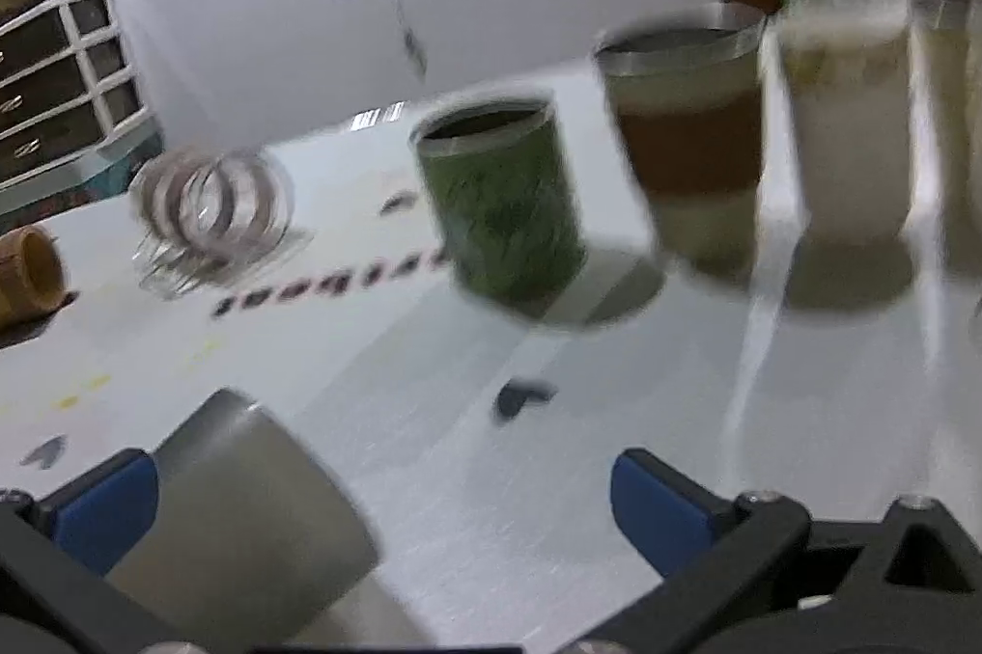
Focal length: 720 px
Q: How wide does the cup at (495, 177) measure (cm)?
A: Best guess: 6.5 centimeters.
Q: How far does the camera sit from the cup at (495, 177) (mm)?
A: Approximately 313 millimeters.
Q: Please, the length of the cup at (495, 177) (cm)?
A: I'd guess 10.2 centimeters.
